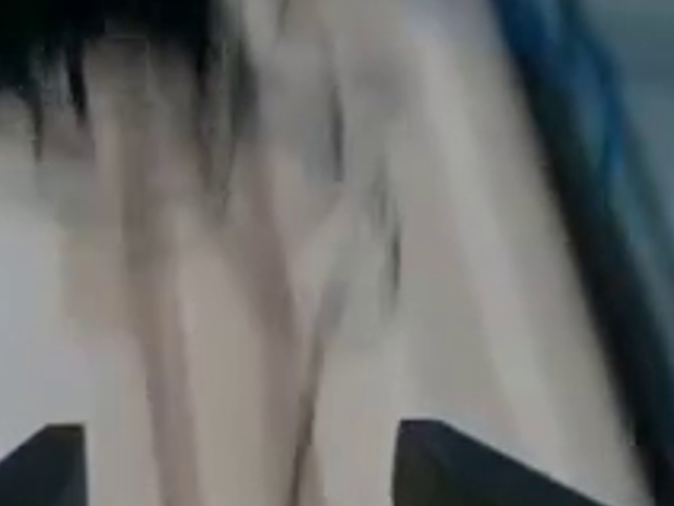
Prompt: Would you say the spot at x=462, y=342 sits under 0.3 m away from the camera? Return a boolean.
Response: False

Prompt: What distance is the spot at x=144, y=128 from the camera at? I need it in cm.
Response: Around 38.7 cm

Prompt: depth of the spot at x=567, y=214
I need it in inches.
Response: Around 18.8 in

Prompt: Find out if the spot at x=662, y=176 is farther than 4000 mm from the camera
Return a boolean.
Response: False

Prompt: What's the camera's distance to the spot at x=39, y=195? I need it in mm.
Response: Around 346 mm

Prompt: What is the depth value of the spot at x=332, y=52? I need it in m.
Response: Around 0.464 m

